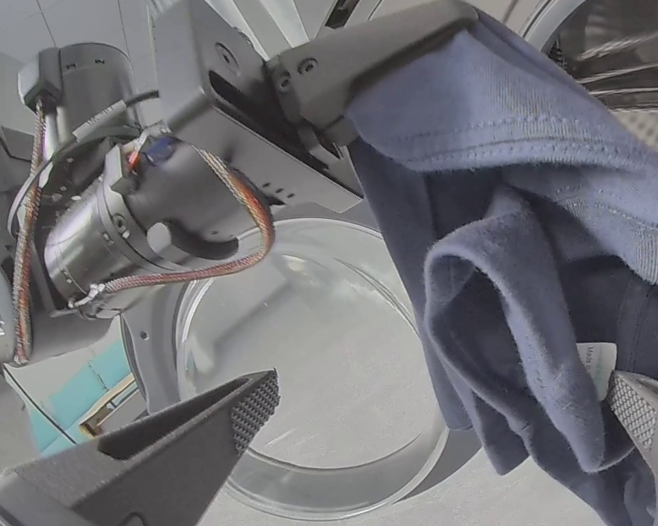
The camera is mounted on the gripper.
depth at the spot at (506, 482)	550 millimeters
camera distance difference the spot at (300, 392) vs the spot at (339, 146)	260 millimeters
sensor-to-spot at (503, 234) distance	85 millimeters
